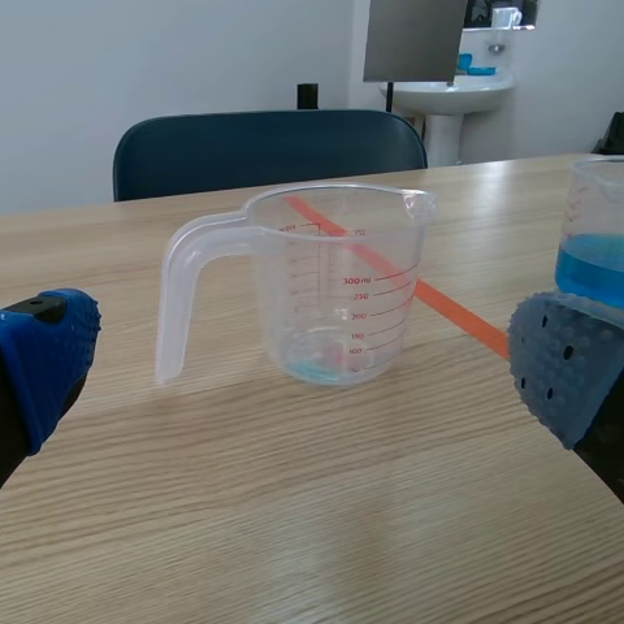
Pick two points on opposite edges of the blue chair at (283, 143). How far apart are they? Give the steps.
Real size ≈ 42.2 cm
Endpoints: (113, 162), (413, 130)
Apparent size = sqrt((413 - 113)^2 + (162 - 130)^2) = 302 px
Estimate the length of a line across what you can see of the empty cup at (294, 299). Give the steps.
Real size ≈ 10.1 cm
Endpoints: (293, 375), (296, 184)
Apparent size = sqrt((296 - 293)^2 + (375 - 184)^2) = 191 px
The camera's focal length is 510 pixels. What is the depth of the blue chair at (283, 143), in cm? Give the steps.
Distance = focal length * real size / apparent size = 510 * 42.2 / 302 = 71.3 cm
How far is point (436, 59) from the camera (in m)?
2.181
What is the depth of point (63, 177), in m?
1.657
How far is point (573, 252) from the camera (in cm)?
32.5
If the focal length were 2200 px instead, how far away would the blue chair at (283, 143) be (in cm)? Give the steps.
Distance = focal length * real size / apparent size = 2200 * 42.2 / 302 = 307.4 cm
